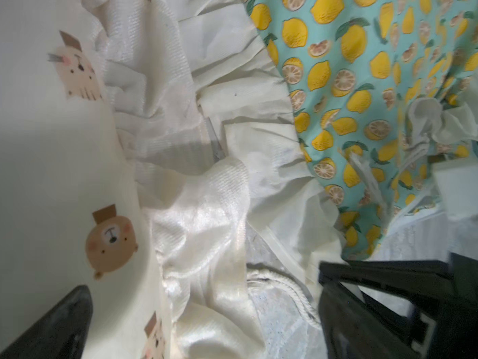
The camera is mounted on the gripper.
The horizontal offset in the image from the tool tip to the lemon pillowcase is fourteen centimetres right.
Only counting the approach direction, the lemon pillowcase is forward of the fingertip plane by sixteen centimetres.
